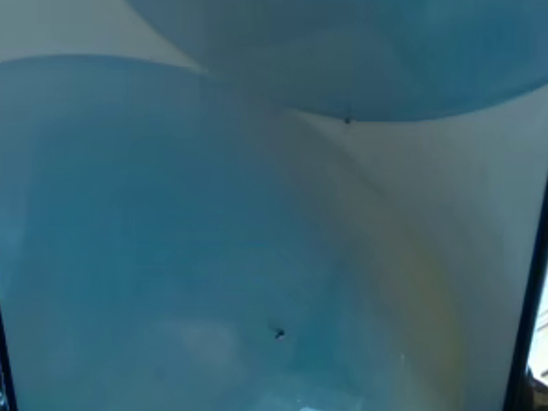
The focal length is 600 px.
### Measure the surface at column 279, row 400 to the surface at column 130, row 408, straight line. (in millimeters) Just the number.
21

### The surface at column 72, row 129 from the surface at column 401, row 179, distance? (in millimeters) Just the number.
39

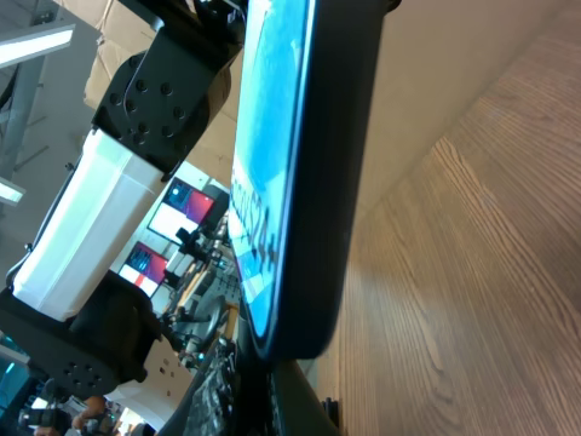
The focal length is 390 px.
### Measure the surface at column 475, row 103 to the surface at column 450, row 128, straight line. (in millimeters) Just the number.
61

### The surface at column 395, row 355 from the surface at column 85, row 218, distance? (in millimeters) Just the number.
468

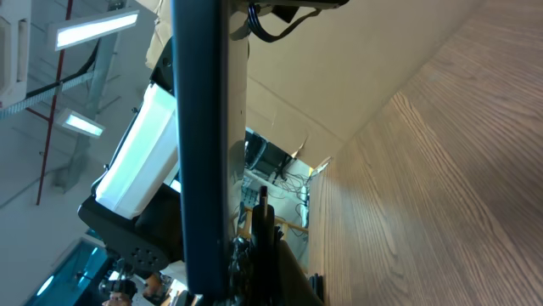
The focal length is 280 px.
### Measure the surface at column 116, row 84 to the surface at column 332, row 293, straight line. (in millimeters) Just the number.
4755

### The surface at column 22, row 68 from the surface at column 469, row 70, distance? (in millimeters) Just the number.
3459

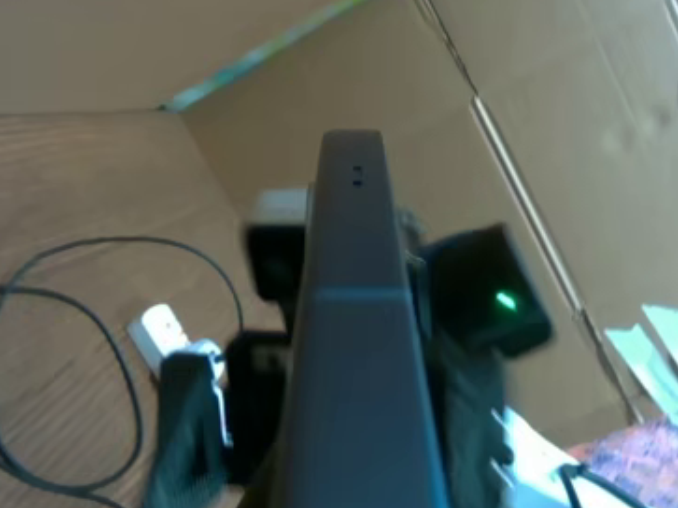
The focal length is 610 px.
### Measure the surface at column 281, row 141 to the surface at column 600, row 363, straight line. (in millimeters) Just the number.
633

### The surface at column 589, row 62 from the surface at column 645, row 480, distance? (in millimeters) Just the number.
695

